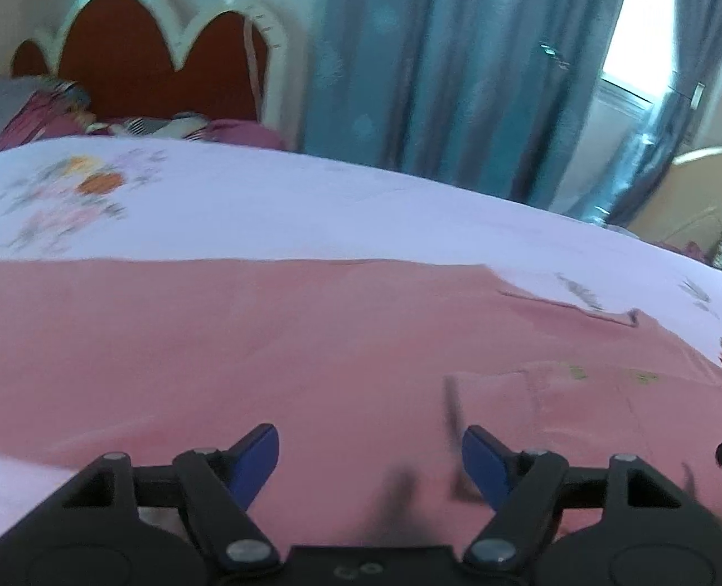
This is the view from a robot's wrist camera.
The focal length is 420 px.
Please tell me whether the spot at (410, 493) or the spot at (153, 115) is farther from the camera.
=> the spot at (153, 115)
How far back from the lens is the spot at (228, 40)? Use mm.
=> 1134 millimeters
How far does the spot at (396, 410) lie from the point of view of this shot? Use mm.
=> 198 millimeters
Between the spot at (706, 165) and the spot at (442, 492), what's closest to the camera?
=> the spot at (442, 492)
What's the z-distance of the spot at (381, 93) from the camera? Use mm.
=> 1157 millimeters
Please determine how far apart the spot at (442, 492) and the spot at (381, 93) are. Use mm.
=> 1205 millimeters
